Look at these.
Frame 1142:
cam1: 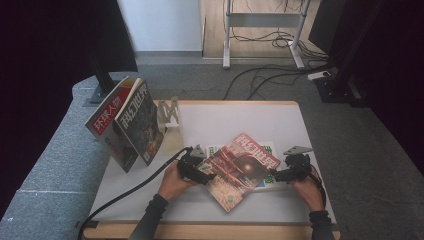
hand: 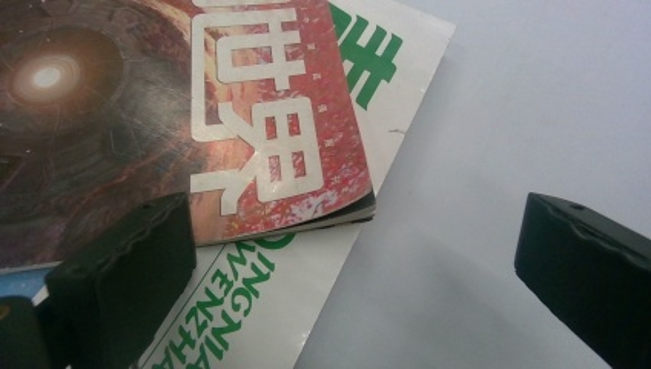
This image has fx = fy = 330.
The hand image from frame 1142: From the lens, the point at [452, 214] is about 125mm away.
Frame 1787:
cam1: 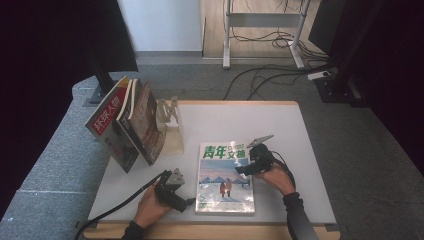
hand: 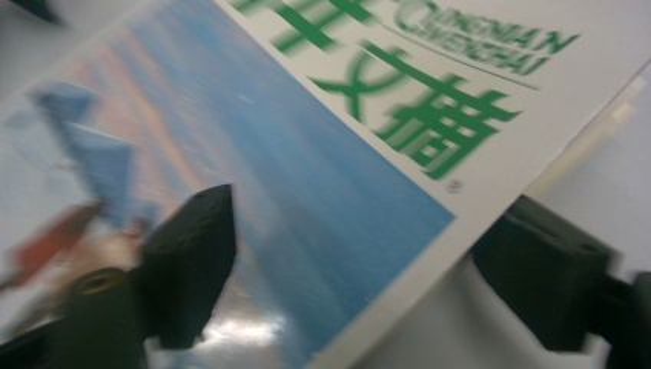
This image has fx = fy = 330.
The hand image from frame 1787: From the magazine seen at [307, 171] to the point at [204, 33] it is 108mm.
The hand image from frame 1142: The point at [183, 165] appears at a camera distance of 105mm.
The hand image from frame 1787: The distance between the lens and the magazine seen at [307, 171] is 111mm.
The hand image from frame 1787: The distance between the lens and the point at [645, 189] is 100mm.
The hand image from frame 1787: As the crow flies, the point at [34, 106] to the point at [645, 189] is 265mm.
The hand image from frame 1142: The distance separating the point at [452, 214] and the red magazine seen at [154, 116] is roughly 107mm.
